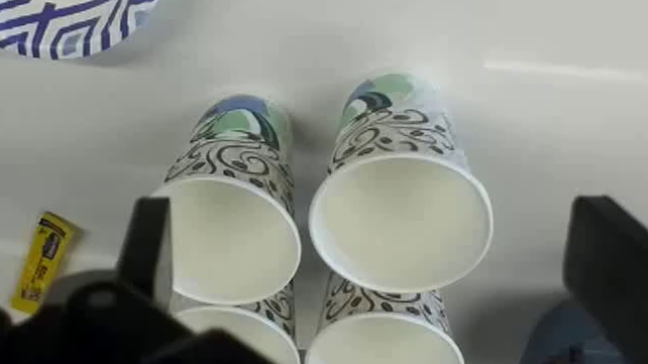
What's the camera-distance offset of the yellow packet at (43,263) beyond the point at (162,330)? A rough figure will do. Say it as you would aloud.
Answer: forty-four centimetres
